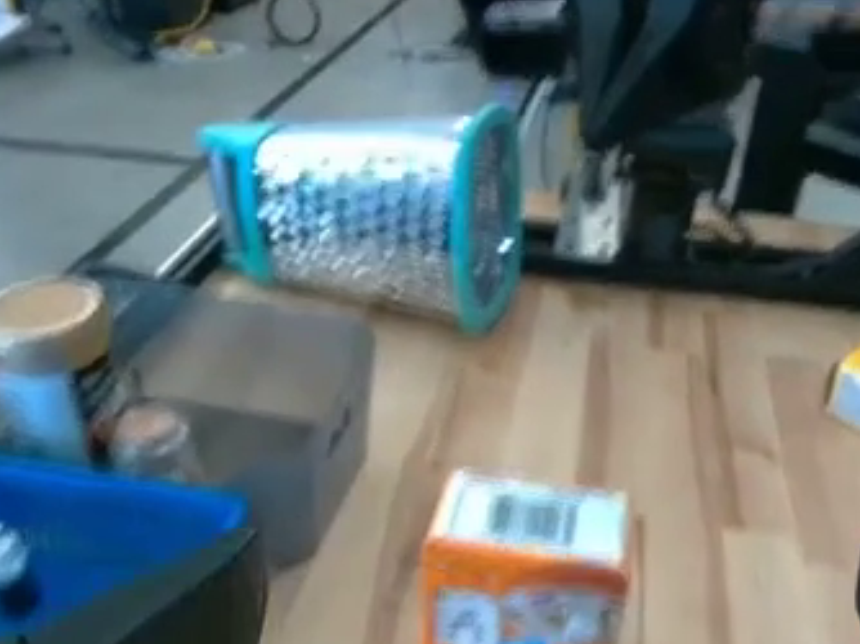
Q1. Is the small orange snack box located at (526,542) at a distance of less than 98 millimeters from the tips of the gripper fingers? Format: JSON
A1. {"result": false}

